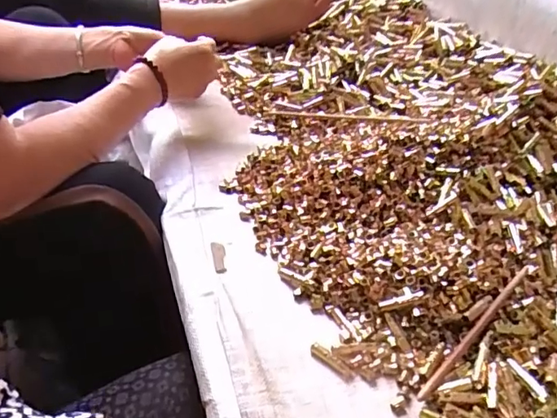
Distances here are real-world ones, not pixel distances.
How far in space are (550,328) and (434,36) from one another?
2.068 ft

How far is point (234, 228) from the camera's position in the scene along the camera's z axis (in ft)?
1.863

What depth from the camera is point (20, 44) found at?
0.781m

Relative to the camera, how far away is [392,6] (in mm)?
1078

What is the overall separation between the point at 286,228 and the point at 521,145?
350mm

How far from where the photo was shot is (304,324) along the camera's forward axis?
47.5 centimetres

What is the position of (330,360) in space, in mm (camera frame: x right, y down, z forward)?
(44, 128, 440)

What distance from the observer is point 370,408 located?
412 mm

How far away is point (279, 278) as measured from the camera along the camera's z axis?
51.3 centimetres

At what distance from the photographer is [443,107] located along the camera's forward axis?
751 mm

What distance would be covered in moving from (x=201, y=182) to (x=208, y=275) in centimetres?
17.1

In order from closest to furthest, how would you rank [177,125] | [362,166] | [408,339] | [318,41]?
[408,339]
[362,166]
[177,125]
[318,41]

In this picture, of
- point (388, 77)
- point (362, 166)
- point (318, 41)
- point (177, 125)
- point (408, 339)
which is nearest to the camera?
point (408, 339)

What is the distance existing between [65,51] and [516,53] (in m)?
0.691

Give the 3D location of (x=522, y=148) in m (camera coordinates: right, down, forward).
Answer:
(0.315, -0.078, 0.680)

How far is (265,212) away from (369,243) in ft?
0.398

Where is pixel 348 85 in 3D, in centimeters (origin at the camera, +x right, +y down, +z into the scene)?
(11.2, -19.8, 84.8)

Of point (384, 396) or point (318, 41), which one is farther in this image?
point (318, 41)

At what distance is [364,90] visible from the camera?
84.9 cm

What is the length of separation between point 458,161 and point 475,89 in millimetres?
194

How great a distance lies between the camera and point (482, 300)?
480 mm

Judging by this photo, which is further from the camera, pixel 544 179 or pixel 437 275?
pixel 544 179

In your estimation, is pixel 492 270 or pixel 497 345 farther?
pixel 492 270
